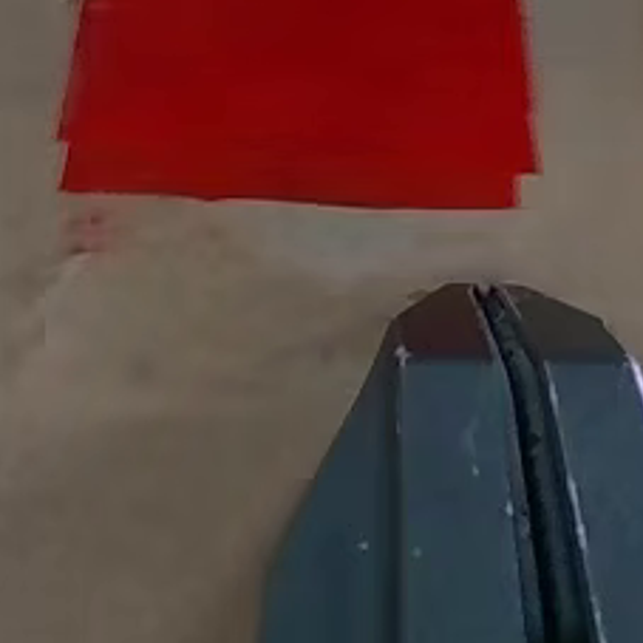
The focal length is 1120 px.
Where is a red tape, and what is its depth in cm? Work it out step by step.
Position in the image: (304, 32)
Opposite edges: (83, 10), (522, 34)
Size in the image = sqrt((522 - 83)^2 + (34 - 10)^2) = 440 px
True size ≈ 4.4 cm
Distance from the camera = focal length * true size / size in the image = 1120 * 4.4 / 440 = 11.2 cm
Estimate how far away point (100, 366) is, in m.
0.097
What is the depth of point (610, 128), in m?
0.114
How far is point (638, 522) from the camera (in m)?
0.064
